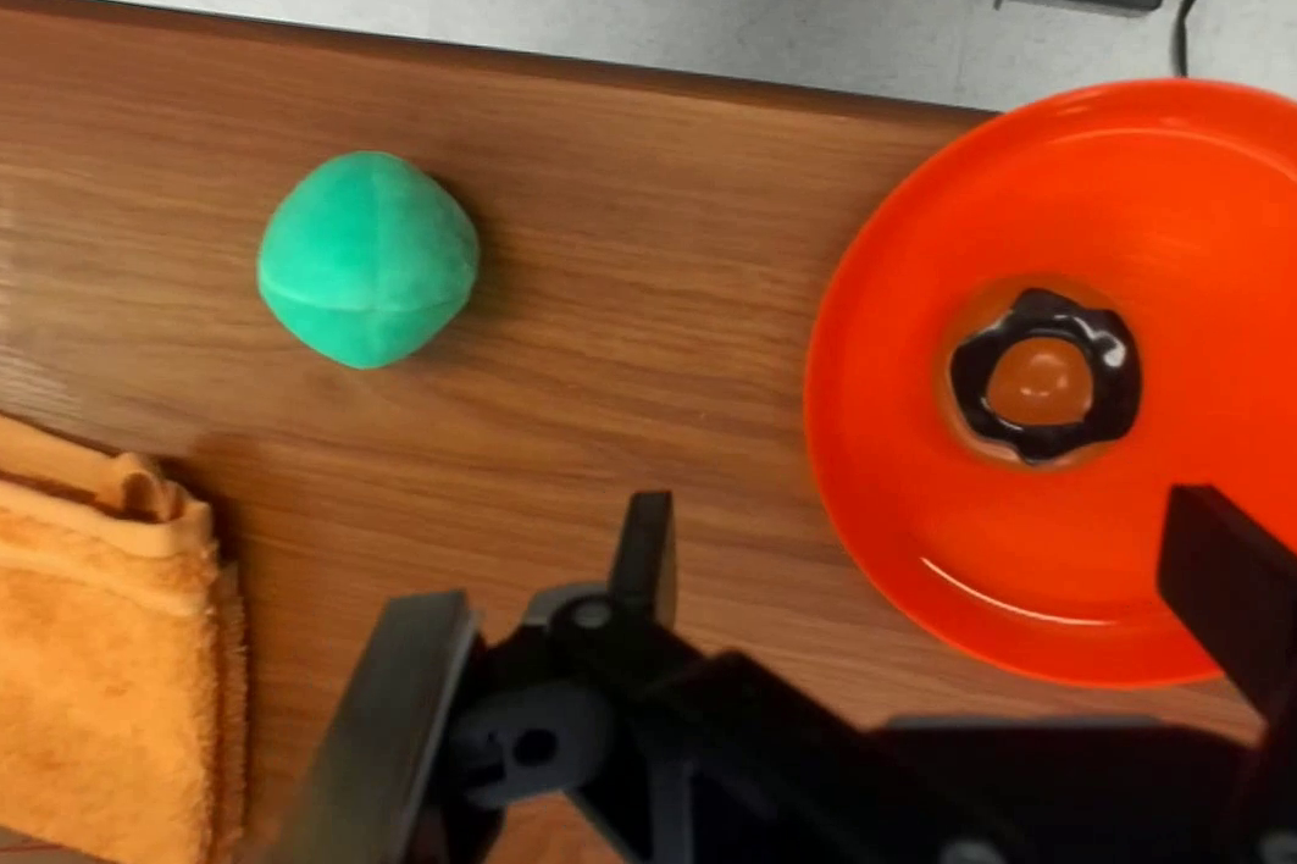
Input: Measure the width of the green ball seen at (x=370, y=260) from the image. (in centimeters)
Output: 6 centimeters
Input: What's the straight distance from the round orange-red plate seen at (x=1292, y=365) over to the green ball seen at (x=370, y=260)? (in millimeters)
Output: 268 millimeters
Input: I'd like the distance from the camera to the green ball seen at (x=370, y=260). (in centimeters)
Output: 25 centimeters
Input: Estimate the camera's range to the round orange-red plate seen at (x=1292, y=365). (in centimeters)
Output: 26 centimeters
